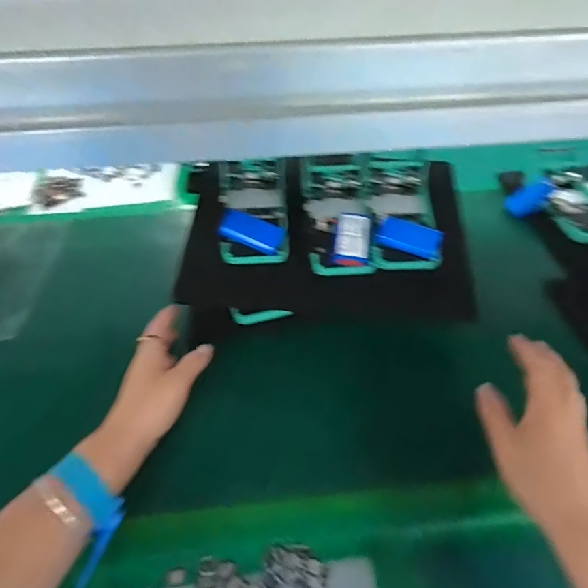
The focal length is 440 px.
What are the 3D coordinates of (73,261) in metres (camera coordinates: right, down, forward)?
(-0.315, -0.049, 0.627)

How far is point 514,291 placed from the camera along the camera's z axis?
0.59m

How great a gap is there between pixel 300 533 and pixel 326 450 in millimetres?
96

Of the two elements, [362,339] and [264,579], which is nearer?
[264,579]

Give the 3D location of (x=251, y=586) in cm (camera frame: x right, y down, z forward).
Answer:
(-3.4, 23.4, 37.7)

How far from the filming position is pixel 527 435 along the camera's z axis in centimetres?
35.1

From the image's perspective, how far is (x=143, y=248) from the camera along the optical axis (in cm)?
67.7

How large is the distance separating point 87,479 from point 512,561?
37.2 cm

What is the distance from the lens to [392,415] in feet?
1.60

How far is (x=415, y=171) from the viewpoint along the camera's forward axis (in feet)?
1.79

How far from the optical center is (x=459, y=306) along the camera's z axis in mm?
492

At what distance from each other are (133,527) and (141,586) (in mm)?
43

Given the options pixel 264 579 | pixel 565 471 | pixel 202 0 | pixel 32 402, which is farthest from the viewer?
pixel 32 402

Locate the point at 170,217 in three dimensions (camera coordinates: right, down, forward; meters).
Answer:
(-0.196, -0.127, 0.691)

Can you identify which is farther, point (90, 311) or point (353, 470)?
point (90, 311)

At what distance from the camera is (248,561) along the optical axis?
1.273ft

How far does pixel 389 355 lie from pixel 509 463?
0.18 metres

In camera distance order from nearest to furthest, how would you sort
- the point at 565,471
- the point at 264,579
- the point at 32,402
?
the point at 565,471 < the point at 264,579 < the point at 32,402

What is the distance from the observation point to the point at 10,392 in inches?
22.93

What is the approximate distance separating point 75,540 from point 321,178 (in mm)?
431

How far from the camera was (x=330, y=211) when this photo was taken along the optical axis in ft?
1.78

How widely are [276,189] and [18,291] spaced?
1.225 ft

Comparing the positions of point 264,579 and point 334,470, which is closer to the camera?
point 264,579
